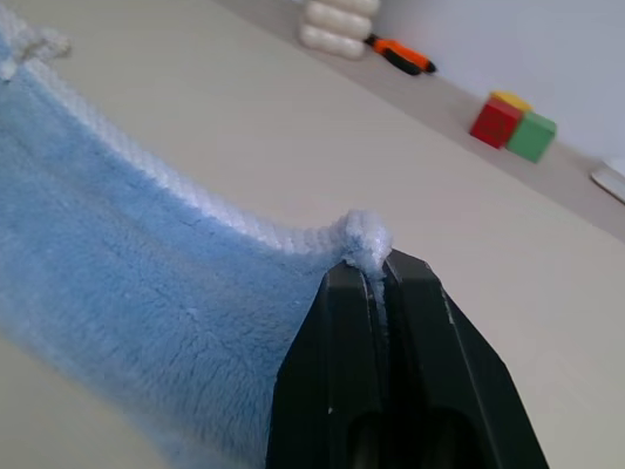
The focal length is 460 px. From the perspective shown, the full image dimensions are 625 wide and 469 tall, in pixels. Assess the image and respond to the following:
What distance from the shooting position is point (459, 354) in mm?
63

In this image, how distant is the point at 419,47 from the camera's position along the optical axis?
662mm

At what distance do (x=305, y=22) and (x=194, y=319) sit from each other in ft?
1.775

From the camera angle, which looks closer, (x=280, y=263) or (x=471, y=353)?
(x=471, y=353)

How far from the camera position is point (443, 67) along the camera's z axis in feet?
2.136

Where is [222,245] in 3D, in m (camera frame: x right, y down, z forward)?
(-0.021, 0.003, 0.111)

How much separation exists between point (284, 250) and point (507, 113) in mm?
463

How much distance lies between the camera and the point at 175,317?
0.110 m

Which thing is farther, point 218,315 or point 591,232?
point 591,232

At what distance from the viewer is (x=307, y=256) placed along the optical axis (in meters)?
0.101

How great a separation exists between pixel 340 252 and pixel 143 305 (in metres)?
0.051

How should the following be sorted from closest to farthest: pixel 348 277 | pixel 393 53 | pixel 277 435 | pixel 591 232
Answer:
pixel 277 435 < pixel 348 277 < pixel 591 232 < pixel 393 53

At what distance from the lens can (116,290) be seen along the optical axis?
0.115m

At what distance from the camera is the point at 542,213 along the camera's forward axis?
0.409 m

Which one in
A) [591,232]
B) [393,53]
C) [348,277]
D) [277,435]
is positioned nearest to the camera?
[277,435]

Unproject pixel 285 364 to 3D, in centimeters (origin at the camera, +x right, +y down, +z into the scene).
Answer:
(-0.4, 1.9, 6.6)

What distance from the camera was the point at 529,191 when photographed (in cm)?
44.0

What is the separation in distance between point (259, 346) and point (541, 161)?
1.687 ft

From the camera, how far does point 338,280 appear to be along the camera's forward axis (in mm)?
80

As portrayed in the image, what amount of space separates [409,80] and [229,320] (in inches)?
22.58

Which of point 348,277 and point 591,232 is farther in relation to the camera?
point 591,232

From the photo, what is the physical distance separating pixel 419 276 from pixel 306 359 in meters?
0.025

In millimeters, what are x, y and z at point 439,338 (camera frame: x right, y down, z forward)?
(18, 15, 65)
